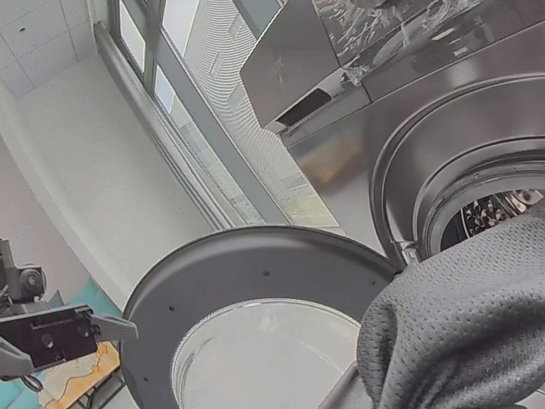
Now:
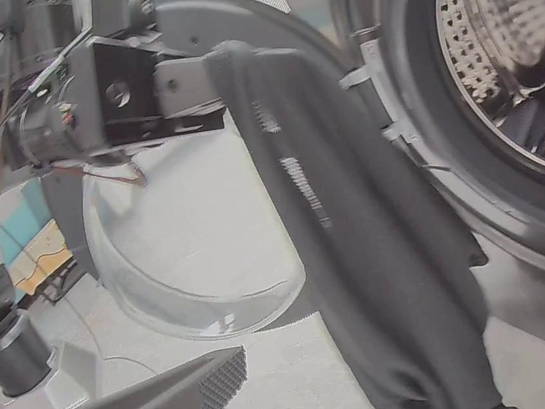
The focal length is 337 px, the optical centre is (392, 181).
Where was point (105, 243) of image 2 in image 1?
out of view
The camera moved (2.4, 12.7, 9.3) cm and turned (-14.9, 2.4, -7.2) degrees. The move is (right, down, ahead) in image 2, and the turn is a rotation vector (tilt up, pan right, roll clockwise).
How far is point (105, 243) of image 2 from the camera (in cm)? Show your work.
In image 1: out of view, so can't triangulate
Depth by eye ≈ 32.9 cm
